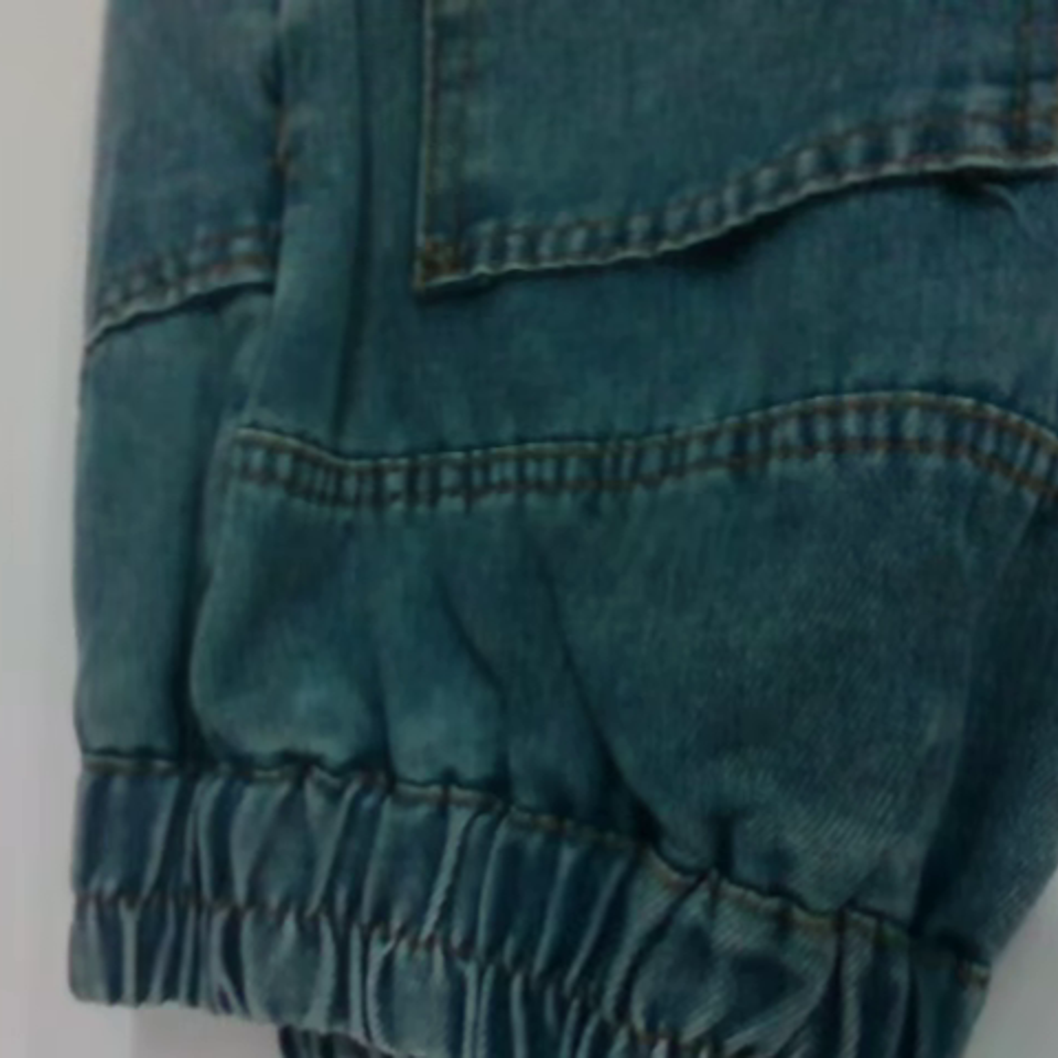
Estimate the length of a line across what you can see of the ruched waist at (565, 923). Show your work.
True size: about 13.0 cm
Opposite edges: (78, 900), (917, 941)
Apparent size = sqrt((917 - 78)^2 + (941 - 900)^2) = 840 px
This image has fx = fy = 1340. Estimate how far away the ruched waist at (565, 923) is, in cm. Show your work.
Distance from the camera = focal length * true size / apparent size = 1340 * 13.0 / 840 = 20.7 cm
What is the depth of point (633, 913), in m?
0.189
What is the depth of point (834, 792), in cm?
18.1
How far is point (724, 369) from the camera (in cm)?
20.9
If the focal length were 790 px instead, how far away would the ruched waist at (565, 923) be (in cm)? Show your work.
Distance from the camera = focal length * true size / apparent size = 790 * 13.0 / 840 = 12.2 cm
